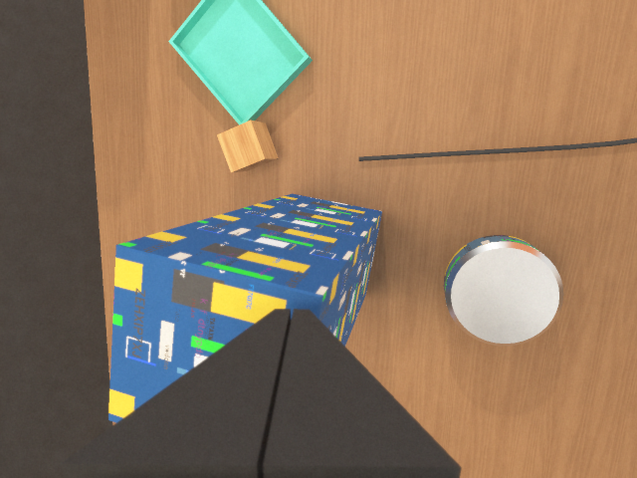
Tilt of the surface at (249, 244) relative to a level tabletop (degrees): 90
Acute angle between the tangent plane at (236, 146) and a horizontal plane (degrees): 0
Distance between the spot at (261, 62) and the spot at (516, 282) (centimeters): 27.7
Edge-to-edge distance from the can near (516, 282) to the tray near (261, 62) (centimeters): 20.2
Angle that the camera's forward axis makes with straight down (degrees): 18
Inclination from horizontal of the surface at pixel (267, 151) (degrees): 89
